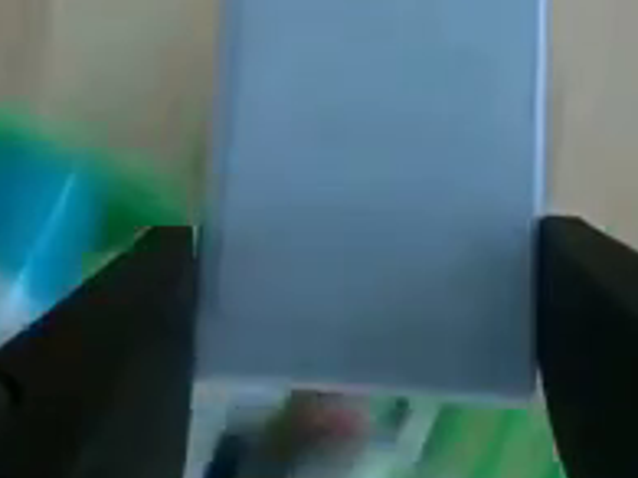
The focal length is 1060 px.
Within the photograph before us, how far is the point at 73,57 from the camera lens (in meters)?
0.269

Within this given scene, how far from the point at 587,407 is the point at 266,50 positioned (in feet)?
0.151

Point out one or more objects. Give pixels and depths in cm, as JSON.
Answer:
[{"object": "flat white eraser-like block", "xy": [374, 76], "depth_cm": 10.9}]

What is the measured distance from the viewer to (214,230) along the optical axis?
0.356 ft

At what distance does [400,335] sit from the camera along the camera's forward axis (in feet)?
0.354

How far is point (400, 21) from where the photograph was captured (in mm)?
109

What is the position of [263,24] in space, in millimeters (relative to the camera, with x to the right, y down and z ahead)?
(-6, -22, 109)

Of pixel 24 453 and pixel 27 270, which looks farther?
pixel 27 270

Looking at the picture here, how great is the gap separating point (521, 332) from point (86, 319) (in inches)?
1.75

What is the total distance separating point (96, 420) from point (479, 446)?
205mm

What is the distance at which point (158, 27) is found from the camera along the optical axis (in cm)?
27.0

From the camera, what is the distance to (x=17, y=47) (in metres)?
0.267

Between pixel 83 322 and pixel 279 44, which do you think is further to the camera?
pixel 279 44

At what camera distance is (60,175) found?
0.222 meters

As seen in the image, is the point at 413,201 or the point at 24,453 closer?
the point at 24,453

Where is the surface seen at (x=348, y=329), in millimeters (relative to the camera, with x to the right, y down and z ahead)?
(3, 9, 108)

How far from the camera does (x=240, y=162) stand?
0.109m

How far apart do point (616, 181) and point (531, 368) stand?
0.203 m
